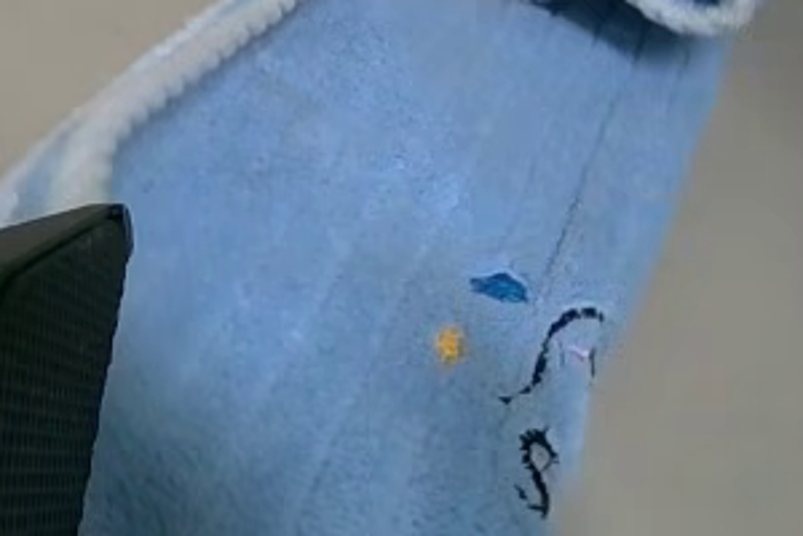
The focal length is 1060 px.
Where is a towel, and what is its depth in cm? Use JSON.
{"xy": [397, 170], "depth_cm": 19.5}
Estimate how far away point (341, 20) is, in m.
0.220
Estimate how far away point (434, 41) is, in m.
0.227
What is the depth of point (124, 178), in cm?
16.9
